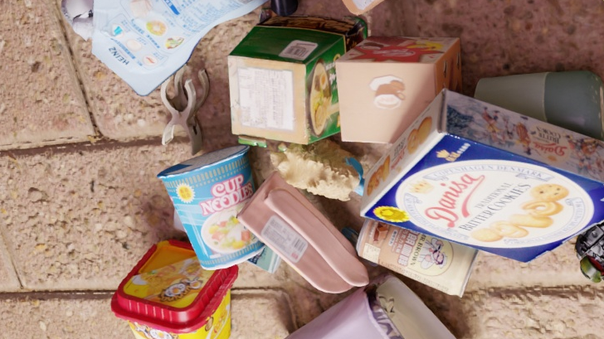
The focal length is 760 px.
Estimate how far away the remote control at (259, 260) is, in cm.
86.0
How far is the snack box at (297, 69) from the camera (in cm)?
72.6
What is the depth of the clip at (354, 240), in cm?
81.7
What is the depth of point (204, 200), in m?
0.750
